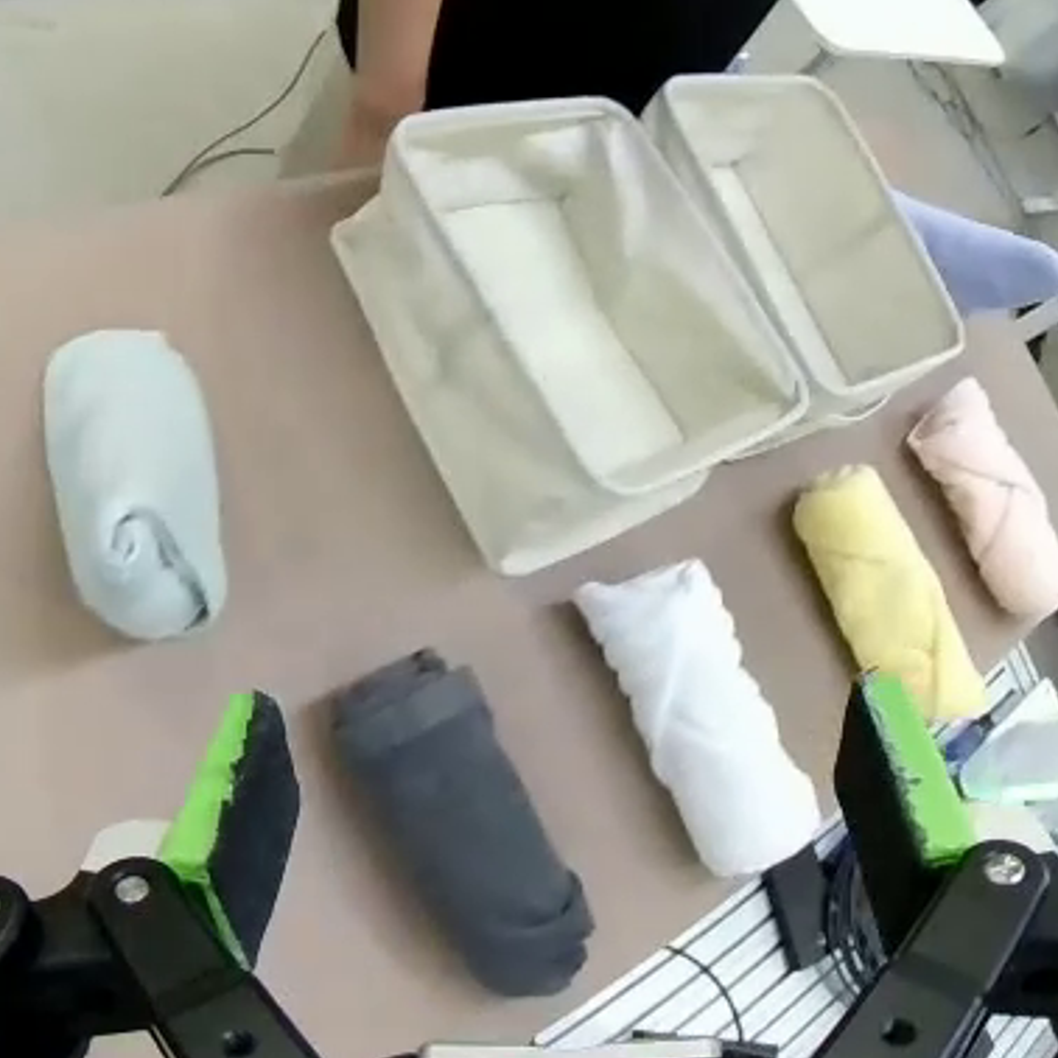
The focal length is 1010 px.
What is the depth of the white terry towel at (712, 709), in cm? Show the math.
Real span ≈ 8.1 cm
Edge pixels: (646, 741), (758, 688)
Span in pixels = √((758 - 646)² + (741 - 688)²) = 124 px
Depth = focal length × real span / span in pixels = 1010 × 8.1 / 124 = 66.0 cm
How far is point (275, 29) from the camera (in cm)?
192.7
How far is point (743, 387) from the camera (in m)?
0.73
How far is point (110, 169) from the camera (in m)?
1.62
